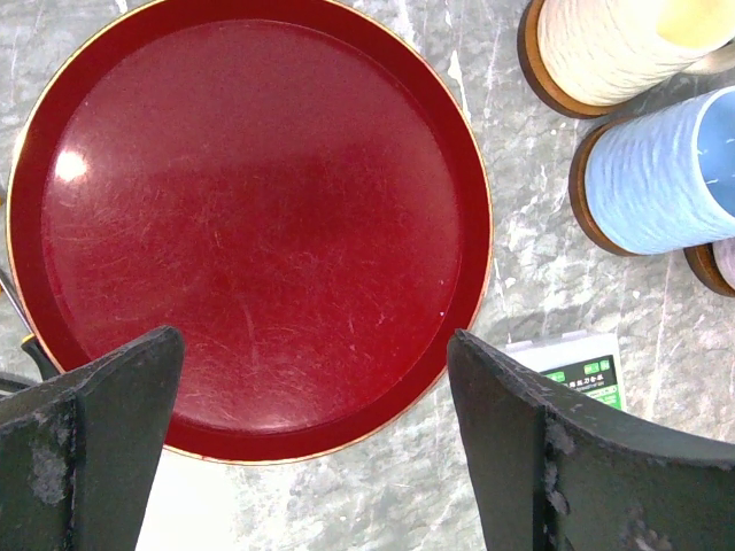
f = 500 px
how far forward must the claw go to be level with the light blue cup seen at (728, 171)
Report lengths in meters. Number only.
0.197
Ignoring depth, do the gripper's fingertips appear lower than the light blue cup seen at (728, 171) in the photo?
Yes.
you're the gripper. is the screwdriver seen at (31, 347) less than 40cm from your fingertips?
Yes.
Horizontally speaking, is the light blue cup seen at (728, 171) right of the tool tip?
Yes.
